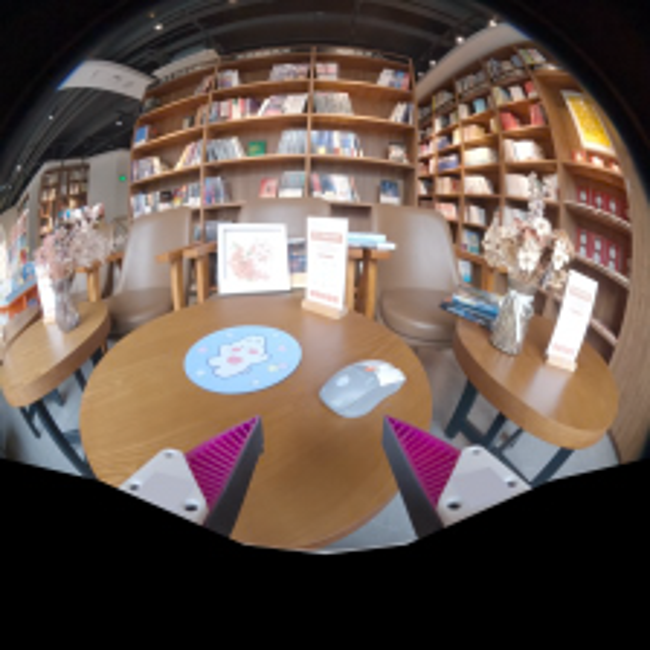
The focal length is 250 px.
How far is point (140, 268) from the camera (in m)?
1.047
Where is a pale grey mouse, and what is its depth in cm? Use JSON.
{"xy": [355, 390], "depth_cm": 31.2}
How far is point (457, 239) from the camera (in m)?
3.008
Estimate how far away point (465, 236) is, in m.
2.703
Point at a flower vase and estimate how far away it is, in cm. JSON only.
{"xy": [509, 329], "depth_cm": 42.3}
